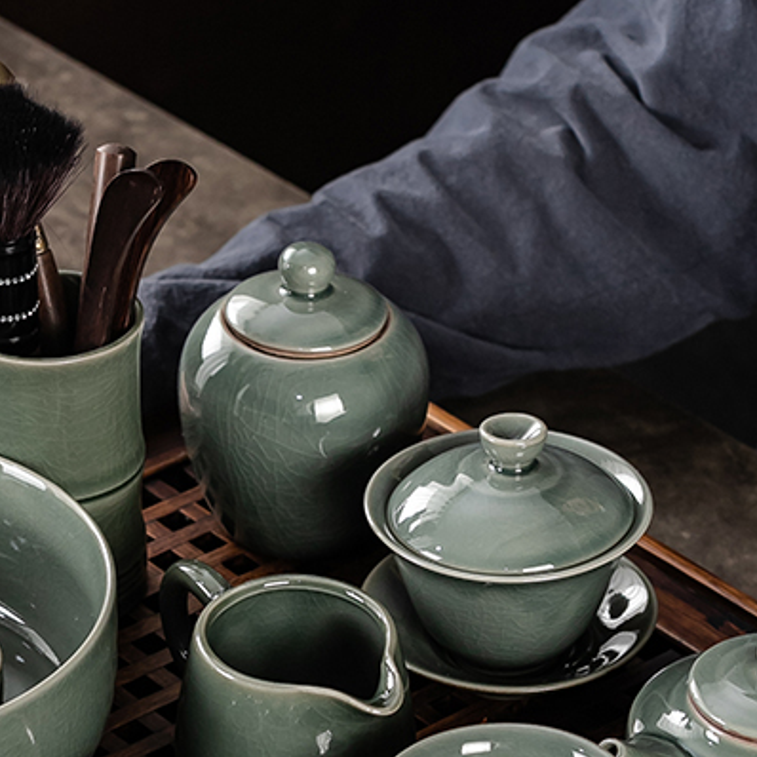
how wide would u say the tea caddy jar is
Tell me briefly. 0.090 meters
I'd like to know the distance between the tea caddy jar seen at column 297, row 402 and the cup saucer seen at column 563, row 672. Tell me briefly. Somewhere around 0.136 meters.
